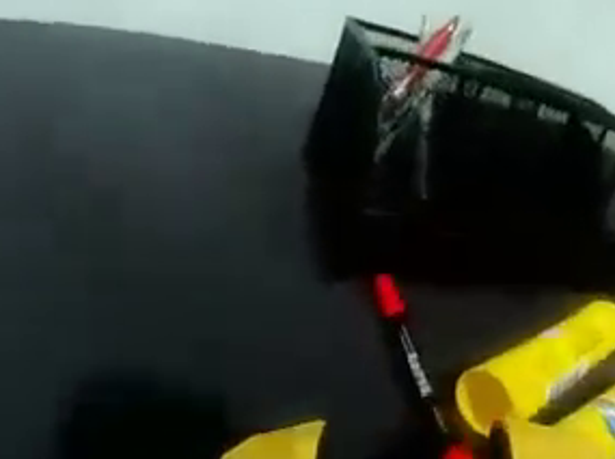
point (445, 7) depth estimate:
20.6 inches
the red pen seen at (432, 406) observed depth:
6.1 inches
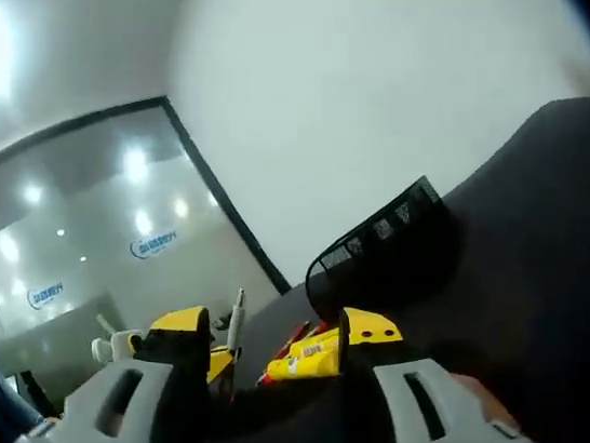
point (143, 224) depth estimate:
36.7 inches
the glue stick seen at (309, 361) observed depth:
7.9 inches
